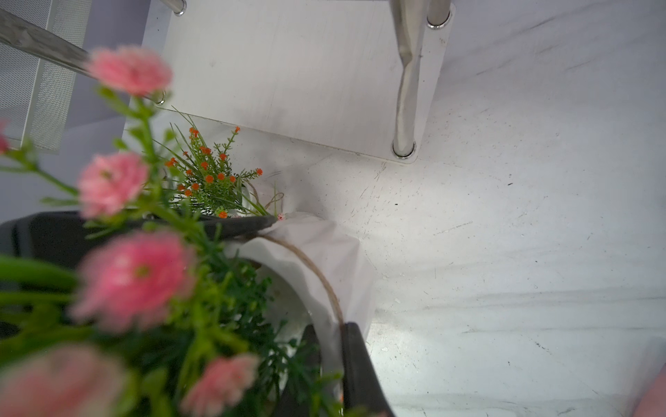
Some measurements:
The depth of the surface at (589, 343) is twenty-nine centimetres.
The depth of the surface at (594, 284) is twenty-nine centimetres.
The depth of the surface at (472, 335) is thirty-three centimetres.
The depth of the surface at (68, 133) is fifty-two centimetres.
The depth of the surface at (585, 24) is thirty-one centimetres.
